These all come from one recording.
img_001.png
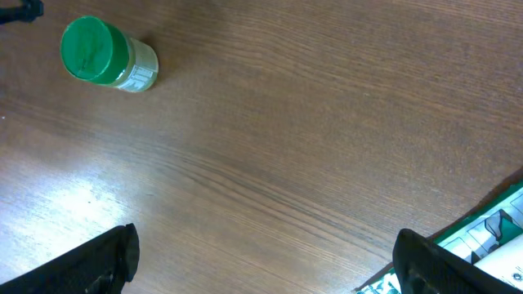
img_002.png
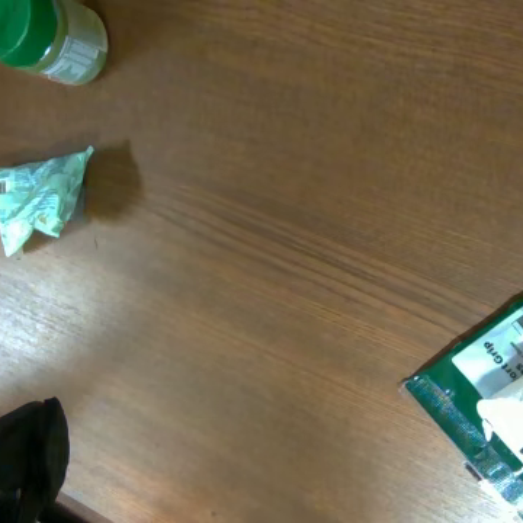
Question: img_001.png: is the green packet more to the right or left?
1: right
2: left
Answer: 1

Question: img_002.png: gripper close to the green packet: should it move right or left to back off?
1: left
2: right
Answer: 2

